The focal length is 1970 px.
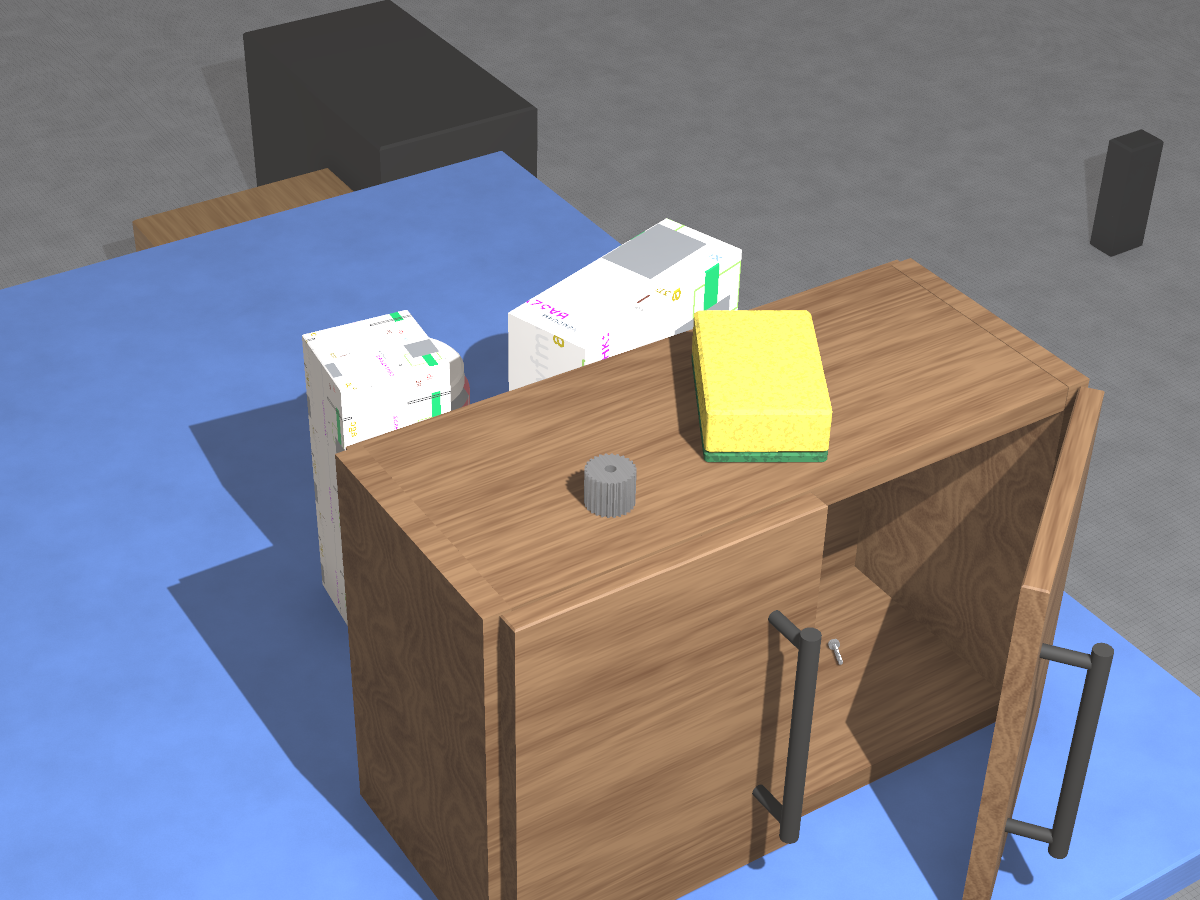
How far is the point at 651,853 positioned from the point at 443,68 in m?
2.239

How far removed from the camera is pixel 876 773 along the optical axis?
1.194 m

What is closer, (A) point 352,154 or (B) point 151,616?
(B) point 151,616

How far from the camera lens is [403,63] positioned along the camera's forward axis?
315.2 centimetres

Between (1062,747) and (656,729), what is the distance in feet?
1.081

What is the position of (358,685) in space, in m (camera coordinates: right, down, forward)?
(-0.137, 0.134, 1.119)

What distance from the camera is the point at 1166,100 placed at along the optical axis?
3891 mm

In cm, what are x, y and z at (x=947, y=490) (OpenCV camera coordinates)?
(21.5, 2.5, 122.2)

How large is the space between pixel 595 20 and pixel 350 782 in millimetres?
3163

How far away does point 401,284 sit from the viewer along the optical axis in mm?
1654

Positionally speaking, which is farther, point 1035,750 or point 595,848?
point 1035,750

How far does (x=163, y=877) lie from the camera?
1.125 meters

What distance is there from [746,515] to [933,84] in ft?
10.126

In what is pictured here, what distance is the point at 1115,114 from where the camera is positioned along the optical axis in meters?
3.836

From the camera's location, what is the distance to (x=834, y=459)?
1.037 meters

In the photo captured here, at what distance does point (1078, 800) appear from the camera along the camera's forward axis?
3.462 feet

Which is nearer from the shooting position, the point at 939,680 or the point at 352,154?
the point at 939,680
